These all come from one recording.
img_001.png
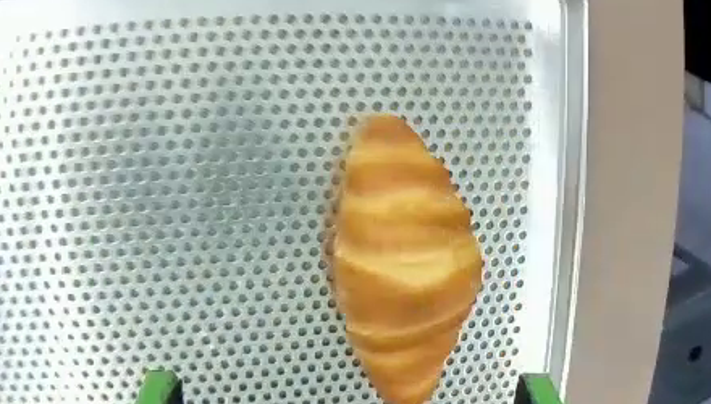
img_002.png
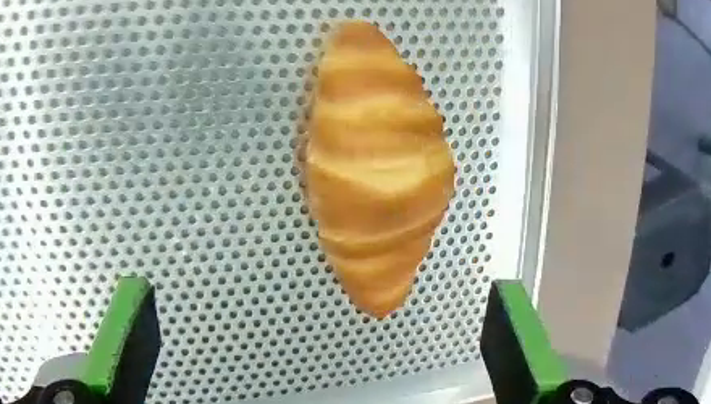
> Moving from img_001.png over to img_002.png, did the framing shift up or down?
down
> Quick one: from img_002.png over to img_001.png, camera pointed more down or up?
up
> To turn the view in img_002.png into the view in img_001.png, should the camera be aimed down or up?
up
